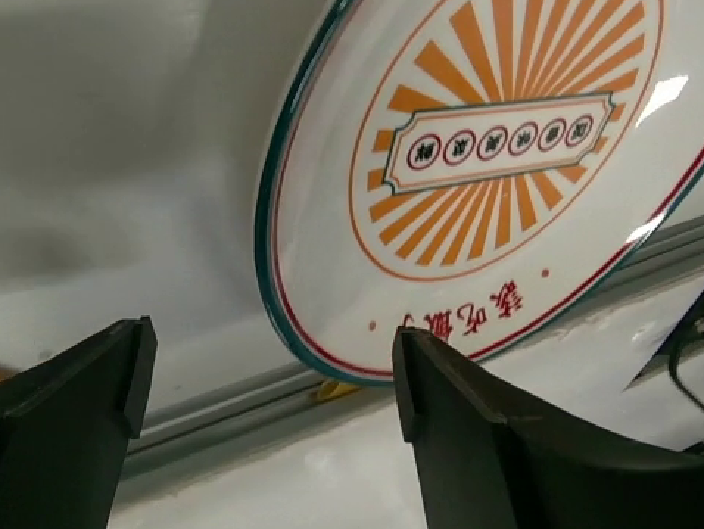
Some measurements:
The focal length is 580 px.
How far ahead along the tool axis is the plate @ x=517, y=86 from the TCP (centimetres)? around 8.2 centimetres
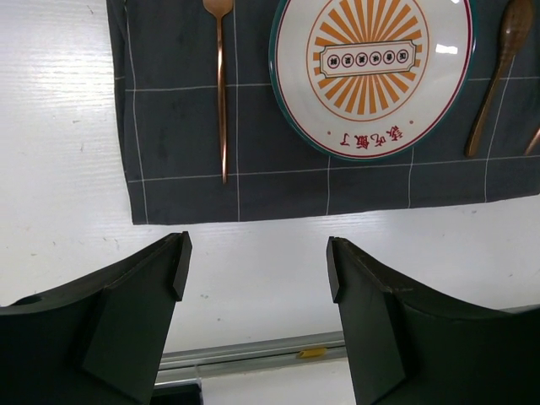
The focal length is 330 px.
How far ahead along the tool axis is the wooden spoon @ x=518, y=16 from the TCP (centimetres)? around 26.7 centimetres
